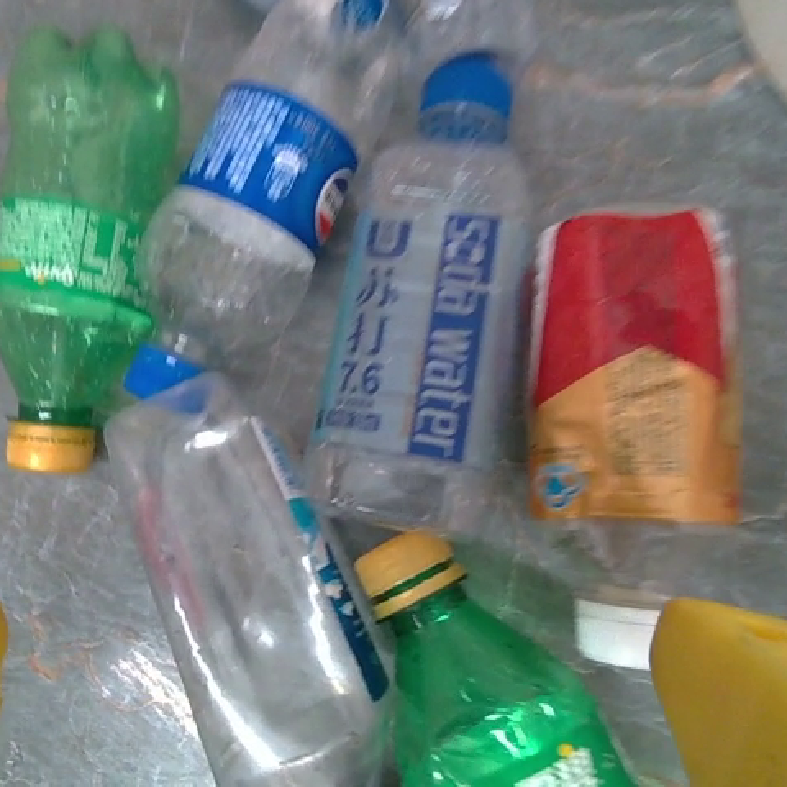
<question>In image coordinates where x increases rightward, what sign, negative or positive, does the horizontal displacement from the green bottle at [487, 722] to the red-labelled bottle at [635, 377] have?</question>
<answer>positive</answer>
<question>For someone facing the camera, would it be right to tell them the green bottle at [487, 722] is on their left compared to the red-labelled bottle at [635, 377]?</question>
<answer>no</answer>
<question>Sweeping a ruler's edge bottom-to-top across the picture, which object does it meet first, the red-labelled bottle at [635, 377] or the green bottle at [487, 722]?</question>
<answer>the green bottle</answer>
